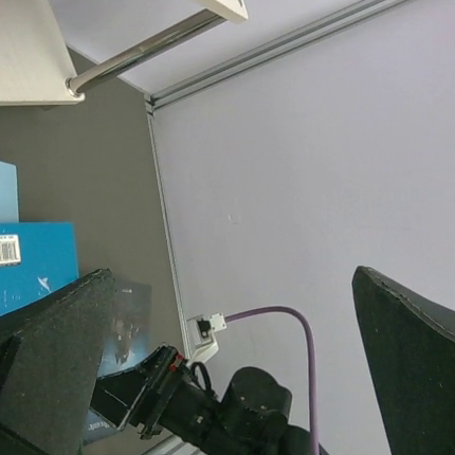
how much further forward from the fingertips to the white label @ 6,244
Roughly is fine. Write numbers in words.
Two hundred four millimetres.

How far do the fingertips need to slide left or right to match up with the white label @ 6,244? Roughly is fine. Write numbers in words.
Left two hundred sixty-one millimetres.

